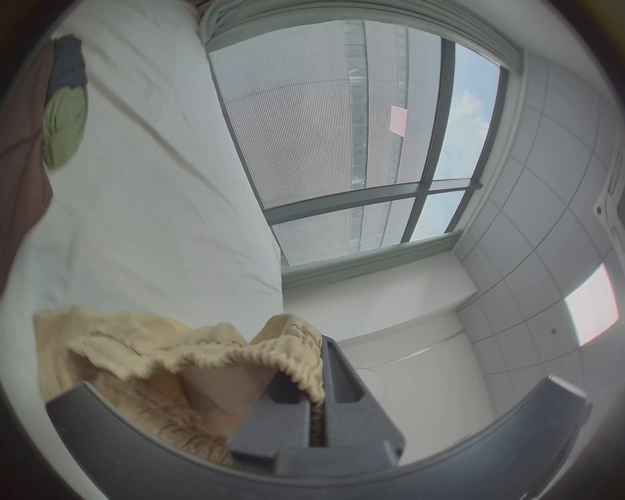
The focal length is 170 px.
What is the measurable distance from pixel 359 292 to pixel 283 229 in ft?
4.13

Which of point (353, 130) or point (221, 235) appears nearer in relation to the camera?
point (221, 235)

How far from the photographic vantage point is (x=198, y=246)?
44.4 centimetres

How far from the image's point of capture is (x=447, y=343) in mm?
2053

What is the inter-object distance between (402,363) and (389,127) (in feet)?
9.59

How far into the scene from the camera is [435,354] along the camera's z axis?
6.584ft

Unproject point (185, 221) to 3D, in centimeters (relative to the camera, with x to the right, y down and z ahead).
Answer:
(-35.6, -8.2, 40.4)

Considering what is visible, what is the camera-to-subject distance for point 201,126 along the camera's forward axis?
1.638ft

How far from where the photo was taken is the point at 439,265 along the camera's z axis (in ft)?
7.07

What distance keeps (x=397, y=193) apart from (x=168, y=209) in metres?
1.66

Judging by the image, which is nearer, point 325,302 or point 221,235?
point 221,235

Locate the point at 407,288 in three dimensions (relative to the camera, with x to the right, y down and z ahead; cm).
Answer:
(126.7, 50.3, 203.9)

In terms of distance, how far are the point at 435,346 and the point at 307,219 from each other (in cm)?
274.7

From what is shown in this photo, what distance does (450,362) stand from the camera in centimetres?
188.2

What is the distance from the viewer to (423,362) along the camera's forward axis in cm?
199.3

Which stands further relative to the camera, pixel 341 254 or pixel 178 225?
pixel 341 254

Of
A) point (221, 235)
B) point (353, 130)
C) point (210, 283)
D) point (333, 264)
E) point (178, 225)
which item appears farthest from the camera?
point (333, 264)

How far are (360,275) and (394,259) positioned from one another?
19.61 inches

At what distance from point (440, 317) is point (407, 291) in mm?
1130

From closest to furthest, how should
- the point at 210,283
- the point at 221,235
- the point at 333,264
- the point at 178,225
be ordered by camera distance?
the point at 178,225
the point at 210,283
the point at 221,235
the point at 333,264

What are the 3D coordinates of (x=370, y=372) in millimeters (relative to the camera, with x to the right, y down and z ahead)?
(854, 1779, 2062)

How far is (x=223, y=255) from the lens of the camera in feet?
1.94

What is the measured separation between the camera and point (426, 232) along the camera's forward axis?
6.956 feet
